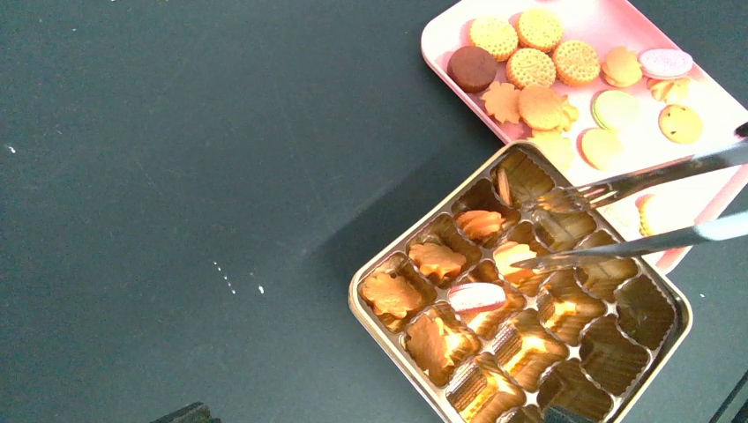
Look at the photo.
To be placed on the pale pink cookie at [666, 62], does the gold tin at [541, 354] have to go down or up in the frame? Up
With the gripper fingers opening to 0.07 m, is the pale pink cookie narrow enough to fit between them? Yes
On the screen, to get to the pink tray at [603, 22], which vertical direction does the gold tin at [541, 354] need to take? Up
For the gold tin at [541, 354] to end up at the pale pink cookie, does it shift right or left? Right
Please say which way the pink tray at [603, 22] must be moved horizontally for it to be centred in this photo. Left
Seen from the camera, does the pink tray at [603, 22] have to move closer or farther to get over to the gold tin at [541, 354]? Closer
